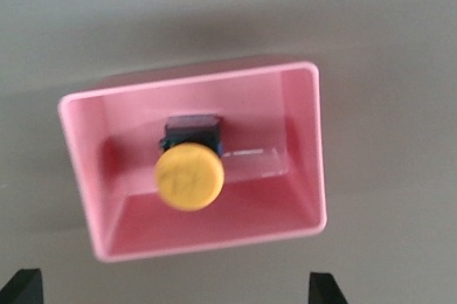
A string stretched from the yellow button @ (189, 174) to the pink bin @ (265, 98) would measure 3.9 inches.
Measured across, the yellow button comes to 1.5 inches.
Measured from the camera, the closer of the pink bin and the yellow button is the yellow button.
